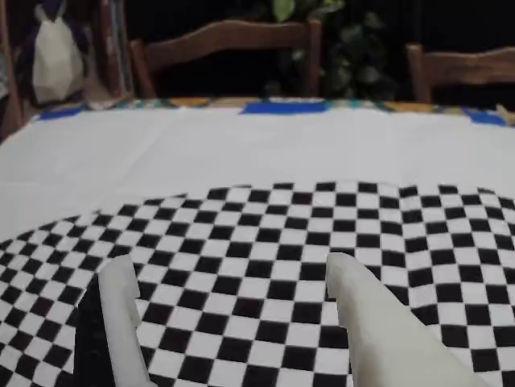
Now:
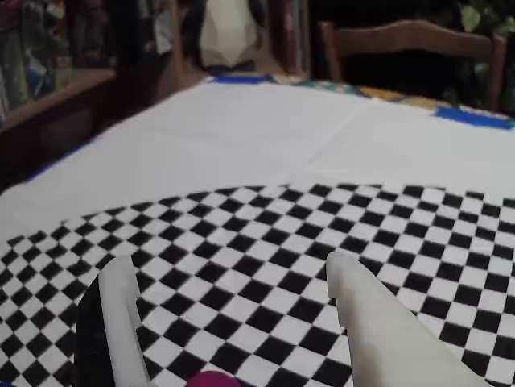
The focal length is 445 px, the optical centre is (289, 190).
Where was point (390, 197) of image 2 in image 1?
[195, 204]
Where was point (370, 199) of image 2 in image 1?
[175, 210]
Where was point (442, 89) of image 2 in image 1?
[264, 83]
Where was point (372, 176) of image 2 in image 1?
[179, 187]
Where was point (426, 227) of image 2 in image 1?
[232, 228]
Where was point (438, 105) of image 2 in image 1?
[247, 101]
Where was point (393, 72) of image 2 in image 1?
[212, 75]
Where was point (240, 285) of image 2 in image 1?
[65, 314]
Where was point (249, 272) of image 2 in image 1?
[71, 301]
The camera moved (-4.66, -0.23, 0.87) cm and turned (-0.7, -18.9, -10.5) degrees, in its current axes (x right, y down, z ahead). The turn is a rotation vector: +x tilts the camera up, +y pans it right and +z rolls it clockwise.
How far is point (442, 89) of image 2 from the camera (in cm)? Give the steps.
In image 1: (264, 83)
Lens distortion: too large to triangulate
Depth: about 102.9 cm
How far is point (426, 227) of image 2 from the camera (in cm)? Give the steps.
In image 1: (232, 228)
Lens distortion: too large to triangulate
Depth: about 35.7 cm
